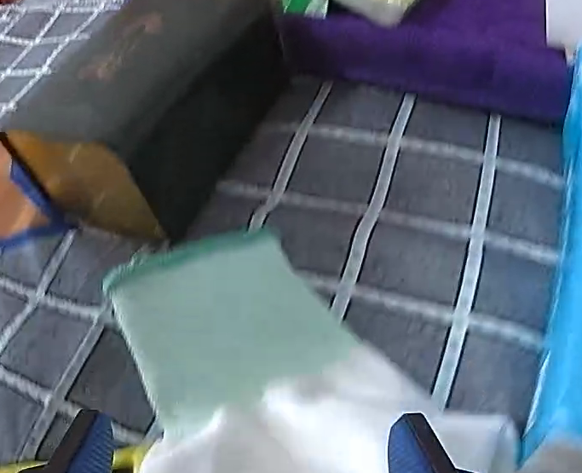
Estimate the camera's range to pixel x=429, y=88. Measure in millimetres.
Somewhere near 236 millimetres.
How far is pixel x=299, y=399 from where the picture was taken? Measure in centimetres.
The camera is 14.3 centimetres from pixel x=299, y=399.
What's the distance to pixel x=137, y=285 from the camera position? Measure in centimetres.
It's about 16.4 centimetres away.
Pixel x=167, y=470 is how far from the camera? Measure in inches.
Roughly 4.8 inches.
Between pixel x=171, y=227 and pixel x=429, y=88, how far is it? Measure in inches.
roughly 5.3 inches
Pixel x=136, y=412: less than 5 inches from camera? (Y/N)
N
